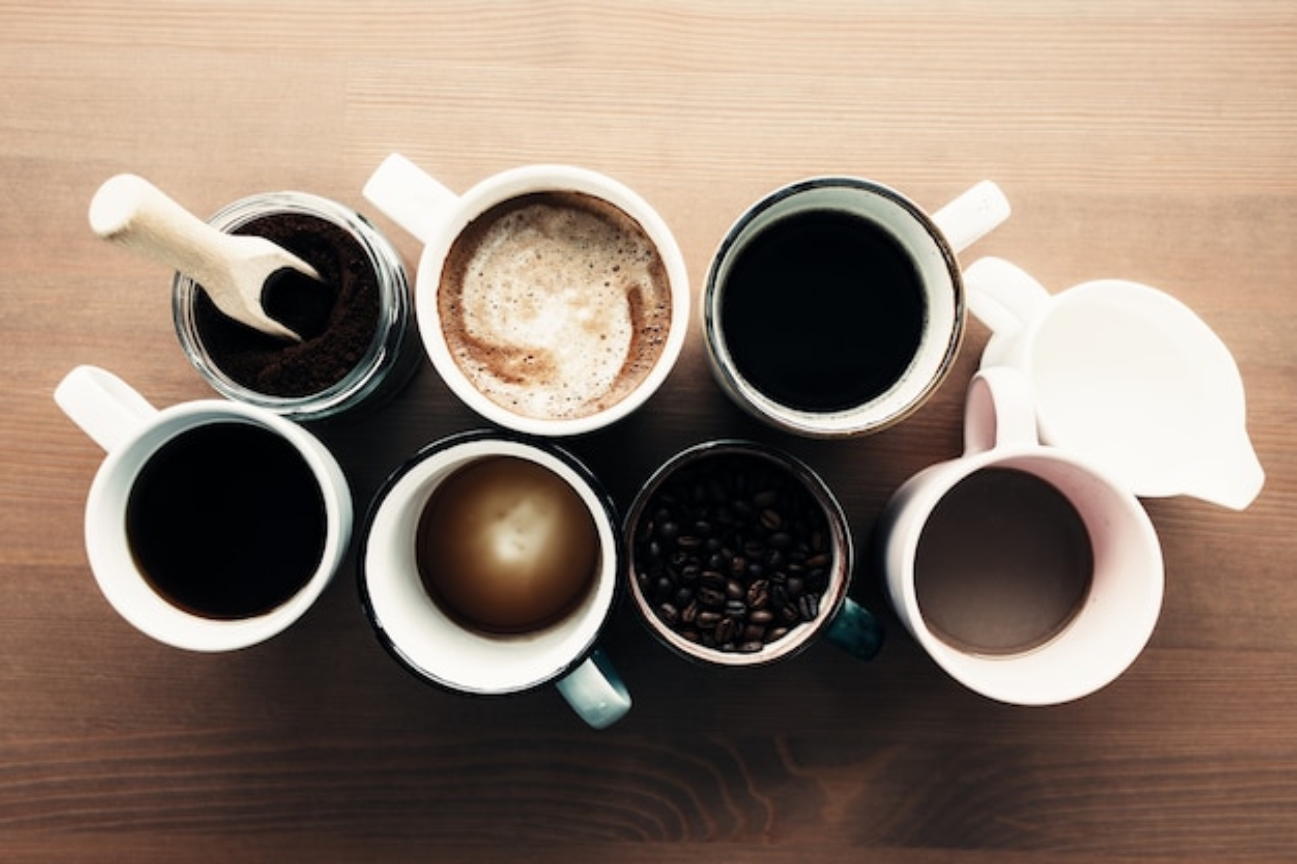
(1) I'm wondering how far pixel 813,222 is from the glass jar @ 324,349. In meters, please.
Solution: About 0.168 m.
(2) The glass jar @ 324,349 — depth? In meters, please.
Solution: About 0.410 m.
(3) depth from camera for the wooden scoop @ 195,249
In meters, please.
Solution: About 0.366 m.
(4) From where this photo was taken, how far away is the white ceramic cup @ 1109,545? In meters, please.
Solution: About 0.422 m.
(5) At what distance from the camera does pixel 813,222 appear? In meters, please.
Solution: About 0.416 m.
